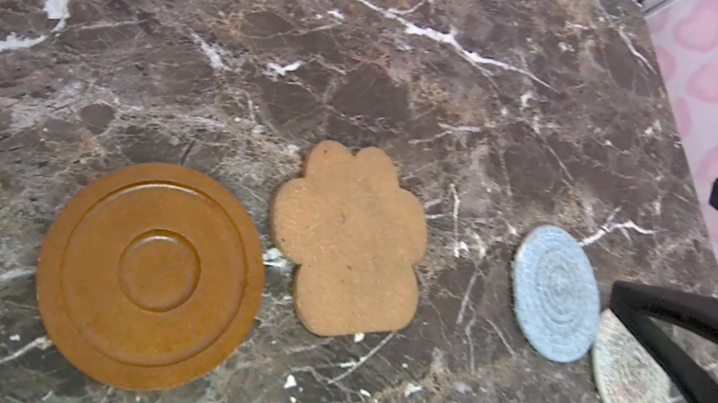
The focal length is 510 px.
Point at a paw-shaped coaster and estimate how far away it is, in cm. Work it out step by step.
Position in the image: (351, 230)
Edge pixels: (342, 146), (357, 332)
Span in the image = √((357 - 342)² + (332 - 146)²) = 187 px
Actual span ≈ 11.6 cm
Depth = focal length · actual span / span in the image = 510 · 11.6 / 187 = 31.6 cm
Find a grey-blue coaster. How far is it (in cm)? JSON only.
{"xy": [558, 303], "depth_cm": 43.1}
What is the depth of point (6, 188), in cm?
24.8
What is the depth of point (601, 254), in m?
0.495
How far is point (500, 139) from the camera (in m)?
0.460
